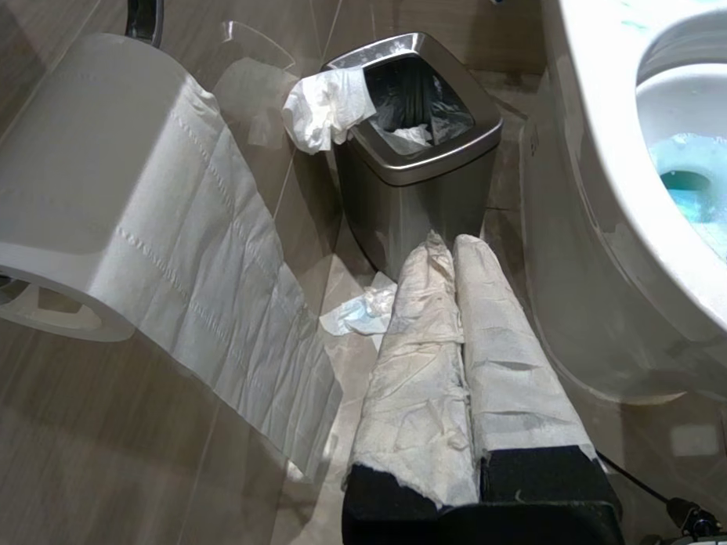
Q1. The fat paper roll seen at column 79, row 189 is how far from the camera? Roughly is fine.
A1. I'd estimate 18 centimeters.

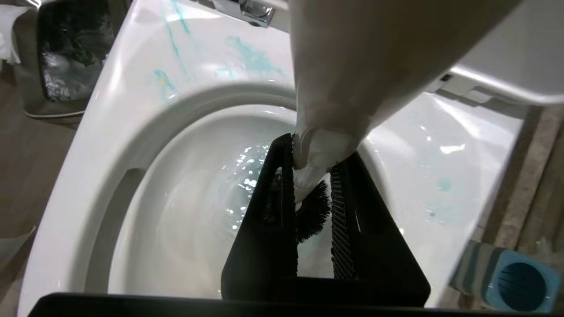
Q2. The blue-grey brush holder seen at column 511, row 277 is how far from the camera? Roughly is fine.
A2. I'd estimate 48 centimeters.

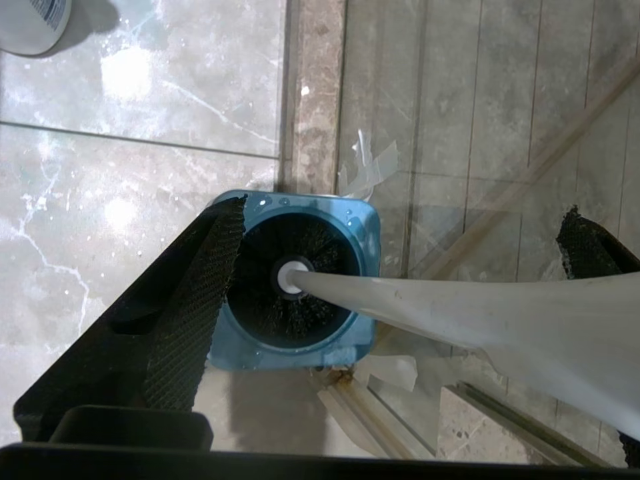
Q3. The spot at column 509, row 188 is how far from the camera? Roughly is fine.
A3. I'd estimate 46 centimeters.

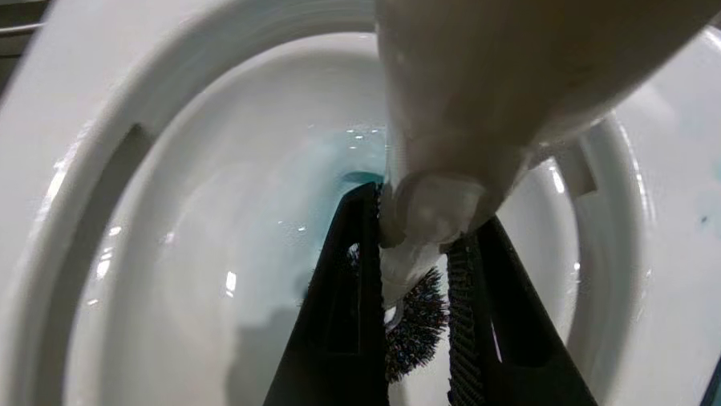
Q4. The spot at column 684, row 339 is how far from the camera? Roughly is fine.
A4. I'd estimate 26 centimeters.

